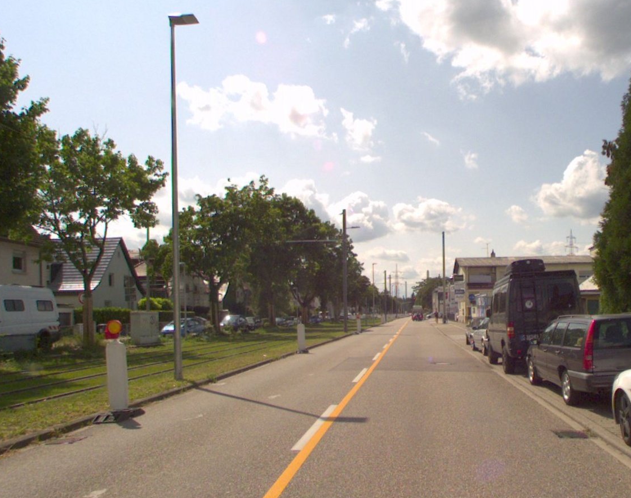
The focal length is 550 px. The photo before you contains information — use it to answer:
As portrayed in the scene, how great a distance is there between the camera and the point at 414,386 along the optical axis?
10682mm

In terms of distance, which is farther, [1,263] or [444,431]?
[1,263]

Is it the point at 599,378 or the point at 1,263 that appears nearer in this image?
the point at 599,378

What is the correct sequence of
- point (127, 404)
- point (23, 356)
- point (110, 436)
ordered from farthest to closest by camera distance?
point (23, 356)
point (127, 404)
point (110, 436)

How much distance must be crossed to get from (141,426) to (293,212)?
5098cm

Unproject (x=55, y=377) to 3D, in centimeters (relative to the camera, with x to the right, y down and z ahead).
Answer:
(-657, 335, 1514)

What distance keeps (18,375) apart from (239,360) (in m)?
5.87

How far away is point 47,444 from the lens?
6.89 m

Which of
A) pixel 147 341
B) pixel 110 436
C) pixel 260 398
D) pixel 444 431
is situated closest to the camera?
pixel 444 431

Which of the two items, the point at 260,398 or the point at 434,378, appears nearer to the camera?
the point at 260,398

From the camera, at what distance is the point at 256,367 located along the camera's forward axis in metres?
16.2

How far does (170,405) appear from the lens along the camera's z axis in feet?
31.1

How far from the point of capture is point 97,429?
7635 mm

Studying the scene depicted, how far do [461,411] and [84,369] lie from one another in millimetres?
12612

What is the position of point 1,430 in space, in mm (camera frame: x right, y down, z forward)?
(-3926, 2333, 7512)

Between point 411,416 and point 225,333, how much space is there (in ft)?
115

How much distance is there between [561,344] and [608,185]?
16790 mm

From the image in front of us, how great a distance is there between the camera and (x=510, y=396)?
29.9 ft

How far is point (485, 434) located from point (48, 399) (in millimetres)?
8346

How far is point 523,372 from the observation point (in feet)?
42.1

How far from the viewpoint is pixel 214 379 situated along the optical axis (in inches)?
524

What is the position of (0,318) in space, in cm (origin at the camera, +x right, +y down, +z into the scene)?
(-1084, 255, 2112)

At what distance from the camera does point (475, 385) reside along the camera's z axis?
10.6 m
